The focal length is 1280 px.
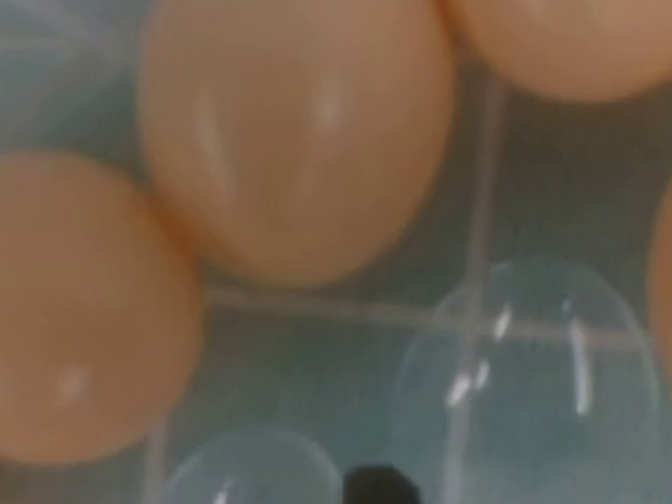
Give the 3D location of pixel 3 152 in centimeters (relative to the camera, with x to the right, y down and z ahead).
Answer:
(-5.7, -1.7, 21.7)

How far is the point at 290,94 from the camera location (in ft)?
0.535

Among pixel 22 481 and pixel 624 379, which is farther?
pixel 22 481

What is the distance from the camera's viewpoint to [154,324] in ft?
0.564

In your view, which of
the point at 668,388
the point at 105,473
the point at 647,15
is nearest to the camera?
the point at 647,15

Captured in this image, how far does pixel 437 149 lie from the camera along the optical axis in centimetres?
17.4

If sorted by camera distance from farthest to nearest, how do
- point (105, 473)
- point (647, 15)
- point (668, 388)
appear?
point (105, 473), point (668, 388), point (647, 15)

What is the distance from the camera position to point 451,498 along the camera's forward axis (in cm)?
19.1

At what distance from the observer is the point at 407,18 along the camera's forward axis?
0.167 meters

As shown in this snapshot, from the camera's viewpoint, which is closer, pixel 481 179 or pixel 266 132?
pixel 266 132

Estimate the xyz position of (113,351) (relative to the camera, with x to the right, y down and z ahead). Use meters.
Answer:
(-0.030, 0.013, 0.169)

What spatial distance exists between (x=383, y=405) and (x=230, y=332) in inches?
1.05

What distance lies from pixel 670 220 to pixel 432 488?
0.056 m

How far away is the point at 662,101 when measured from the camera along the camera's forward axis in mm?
186

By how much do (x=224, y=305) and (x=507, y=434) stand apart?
0.048 m

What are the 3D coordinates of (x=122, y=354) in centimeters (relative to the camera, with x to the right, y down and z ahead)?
(-2.9, 1.4, 17.0)

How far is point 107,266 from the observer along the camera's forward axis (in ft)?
0.554

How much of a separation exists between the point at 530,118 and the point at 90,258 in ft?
0.222

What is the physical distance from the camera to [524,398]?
19.1 centimetres

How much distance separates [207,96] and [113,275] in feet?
0.088

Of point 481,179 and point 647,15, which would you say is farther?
point 481,179

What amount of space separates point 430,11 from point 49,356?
0.067 metres

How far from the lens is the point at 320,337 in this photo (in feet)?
0.648
